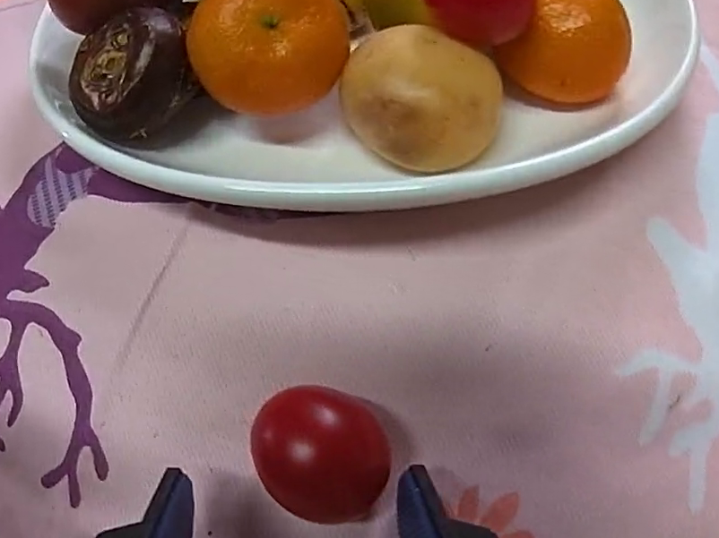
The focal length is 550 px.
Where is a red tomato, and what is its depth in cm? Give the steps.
Pixel: (316, 442)
Edges: (252, 454), (390, 454)
Apparent span = 390 − 252 = 138 px
Real span ≈ 3.0 cm
Distance from the camera = focal length × real span ÷ apparent span = 550 × 3.0 ÷ 138 = 12.0 cm
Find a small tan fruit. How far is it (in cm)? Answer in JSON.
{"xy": [420, 98], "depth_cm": 12.6}
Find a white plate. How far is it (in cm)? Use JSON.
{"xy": [306, 159], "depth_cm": 15.9}
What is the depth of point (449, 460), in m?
0.13
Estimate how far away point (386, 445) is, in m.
0.12
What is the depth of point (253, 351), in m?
0.15
